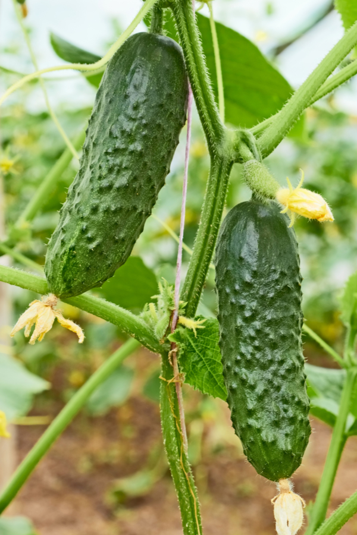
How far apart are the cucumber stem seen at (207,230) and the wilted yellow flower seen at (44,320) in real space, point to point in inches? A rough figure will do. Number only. 3
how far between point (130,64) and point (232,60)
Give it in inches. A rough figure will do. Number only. 7
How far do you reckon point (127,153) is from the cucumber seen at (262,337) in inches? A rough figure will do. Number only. 3
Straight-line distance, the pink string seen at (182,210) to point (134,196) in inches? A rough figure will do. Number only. 1
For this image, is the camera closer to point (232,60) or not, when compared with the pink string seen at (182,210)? no
